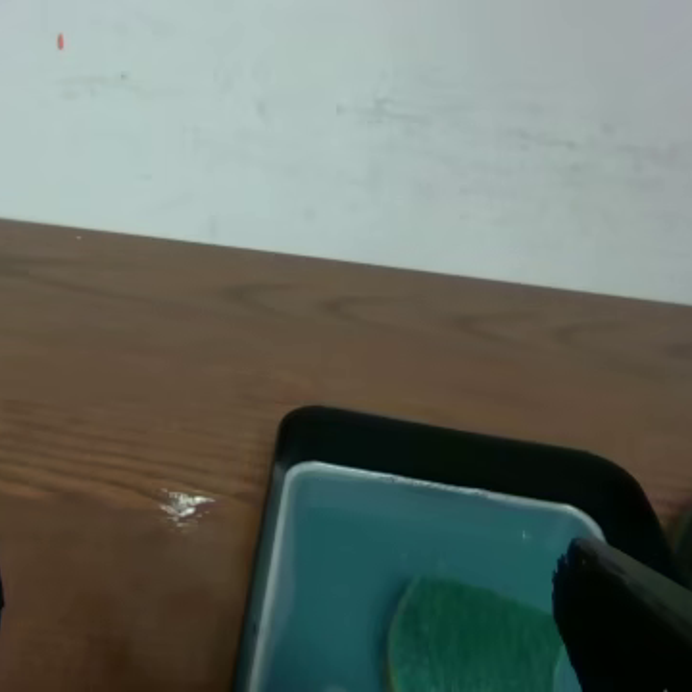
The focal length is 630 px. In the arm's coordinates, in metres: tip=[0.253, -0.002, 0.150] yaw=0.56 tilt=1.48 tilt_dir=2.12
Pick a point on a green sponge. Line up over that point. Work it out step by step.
Green sponge: pixel (473, 642)
Where the gripper would land: below the image
Offset right in the image ≈ 0.095 m
Offset up in the image ≈ 0.083 m
Image right, in the arm's axes = (cos(yaw), sin(yaw)) = (cos(0.56), sin(0.56)) = (0.847, 0.531)
Image up, in the arm's axes = (-sin(yaw), cos(yaw)) = (-0.531, 0.847)
Move = offset right · image right + offset up · image up = 0.095 · (0.847, 0.531) + 0.083 · (-0.531, 0.847) = (0.036, 0.121) m
Target = tip + move = (0.253, -0.002) + (0.036, 0.121) = (0.289, 0.119) m
Distance to move = √(0.036² + 0.121²) = 0.126 m
Lined up before the move (within 0.02 m)? 0.126 ≥ 0.02, so no
